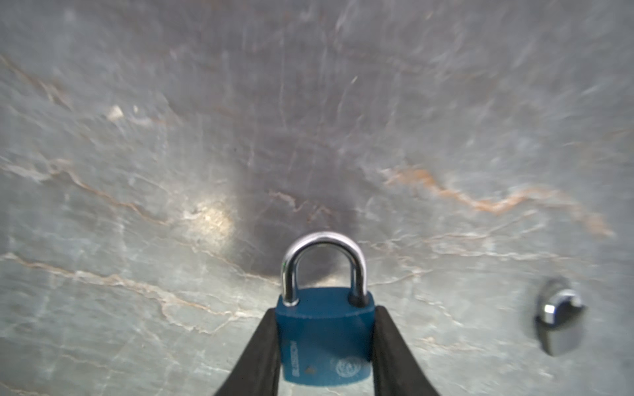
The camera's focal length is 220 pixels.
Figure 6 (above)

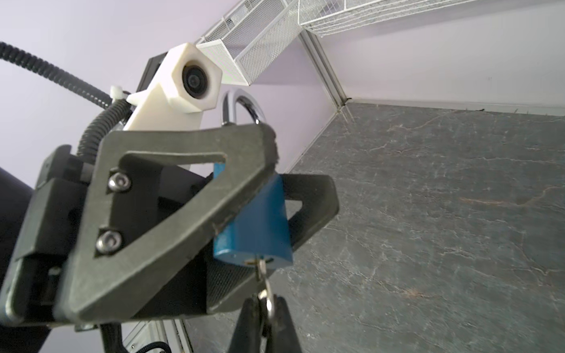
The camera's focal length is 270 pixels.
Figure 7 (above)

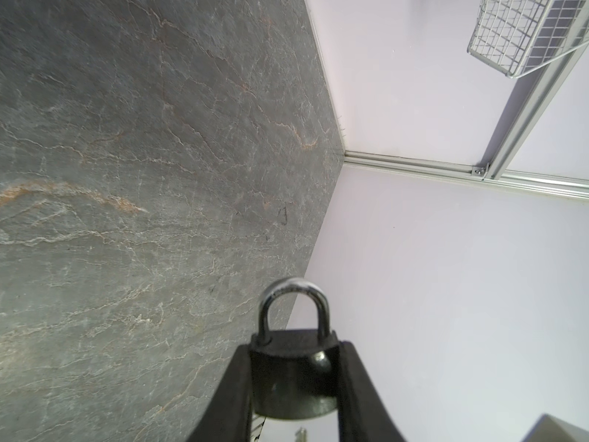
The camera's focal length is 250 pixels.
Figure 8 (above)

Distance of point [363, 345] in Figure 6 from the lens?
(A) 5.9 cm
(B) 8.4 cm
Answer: B
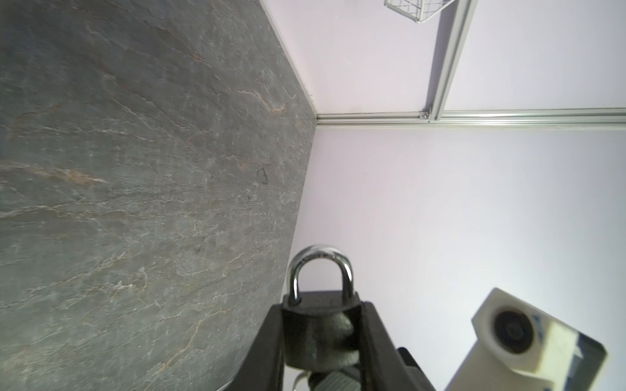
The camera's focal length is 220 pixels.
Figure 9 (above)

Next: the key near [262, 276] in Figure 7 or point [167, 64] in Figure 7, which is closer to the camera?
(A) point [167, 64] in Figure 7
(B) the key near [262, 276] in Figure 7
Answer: B
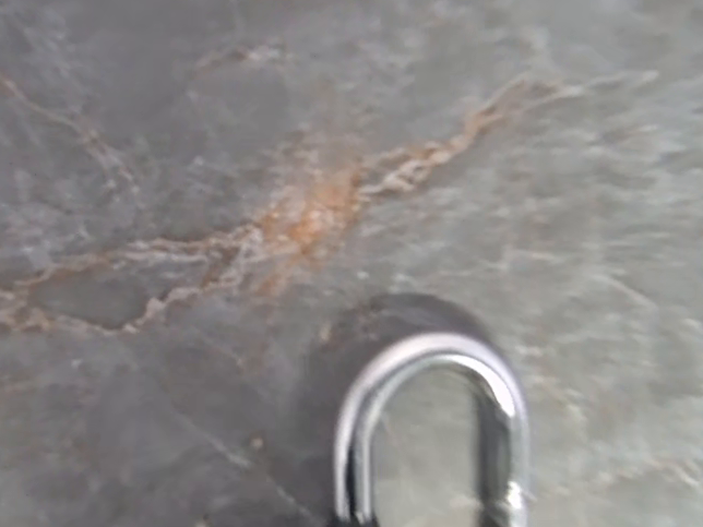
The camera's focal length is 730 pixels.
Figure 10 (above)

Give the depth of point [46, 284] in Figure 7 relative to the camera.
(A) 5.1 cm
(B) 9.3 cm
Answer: B
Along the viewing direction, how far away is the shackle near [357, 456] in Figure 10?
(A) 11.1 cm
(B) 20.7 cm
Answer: A
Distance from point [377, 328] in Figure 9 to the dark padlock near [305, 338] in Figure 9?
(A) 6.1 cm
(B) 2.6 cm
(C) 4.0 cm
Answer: B
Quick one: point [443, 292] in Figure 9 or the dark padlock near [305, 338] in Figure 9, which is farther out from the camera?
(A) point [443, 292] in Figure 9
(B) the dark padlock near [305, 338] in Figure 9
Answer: A
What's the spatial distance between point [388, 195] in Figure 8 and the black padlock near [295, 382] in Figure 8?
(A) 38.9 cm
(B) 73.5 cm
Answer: B
